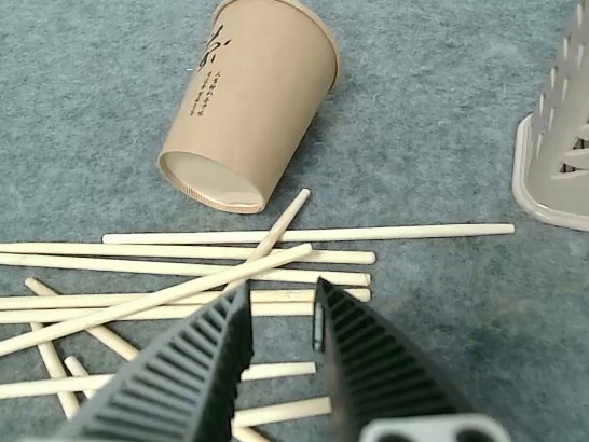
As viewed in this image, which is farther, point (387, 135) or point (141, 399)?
point (387, 135)

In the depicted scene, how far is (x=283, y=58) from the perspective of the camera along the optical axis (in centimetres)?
20.9

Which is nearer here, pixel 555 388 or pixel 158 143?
pixel 555 388

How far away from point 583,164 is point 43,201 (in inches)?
9.78

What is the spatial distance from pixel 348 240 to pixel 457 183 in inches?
2.36

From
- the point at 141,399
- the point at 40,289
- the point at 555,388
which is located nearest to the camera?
the point at 141,399

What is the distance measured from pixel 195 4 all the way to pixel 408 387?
31.9cm

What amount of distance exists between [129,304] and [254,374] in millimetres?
61

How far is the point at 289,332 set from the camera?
0.657ft

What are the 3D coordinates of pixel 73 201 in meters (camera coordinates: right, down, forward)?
(-0.113, -0.010, 0.253)

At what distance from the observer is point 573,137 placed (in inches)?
6.70

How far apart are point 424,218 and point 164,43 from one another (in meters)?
0.21

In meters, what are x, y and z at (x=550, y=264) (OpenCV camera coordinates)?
(0.106, 0.018, 0.201)

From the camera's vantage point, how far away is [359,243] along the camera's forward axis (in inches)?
8.54

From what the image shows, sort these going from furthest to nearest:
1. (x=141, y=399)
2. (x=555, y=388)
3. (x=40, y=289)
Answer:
(x=40, y=289), (x=555, y=388), (x=141, y=399)

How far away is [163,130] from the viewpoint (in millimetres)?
273

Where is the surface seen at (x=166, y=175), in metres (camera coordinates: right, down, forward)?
(-0.059, -0.021, 0.224)

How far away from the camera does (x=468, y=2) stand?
0.978 ft

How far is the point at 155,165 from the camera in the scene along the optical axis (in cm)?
25.9

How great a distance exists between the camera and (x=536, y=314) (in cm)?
19.2

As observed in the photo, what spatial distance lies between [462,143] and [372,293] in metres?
0.09

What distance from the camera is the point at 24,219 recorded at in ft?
0.82
